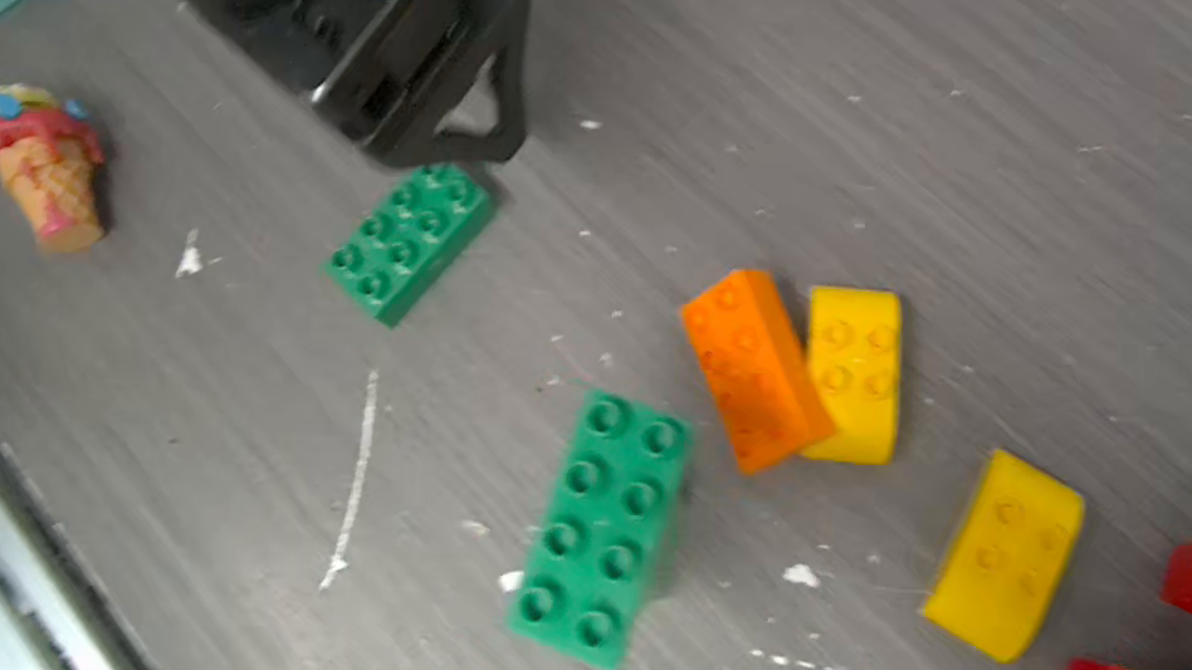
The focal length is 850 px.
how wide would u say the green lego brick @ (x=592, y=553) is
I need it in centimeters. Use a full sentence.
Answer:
The width of the green lego brick @ (x=592, y=553) is 3.2cm.
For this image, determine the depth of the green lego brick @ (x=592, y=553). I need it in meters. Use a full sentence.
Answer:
Relative to the camera, the green lego brick @ (x=592, y=553) sits at a depth of 0.224m.
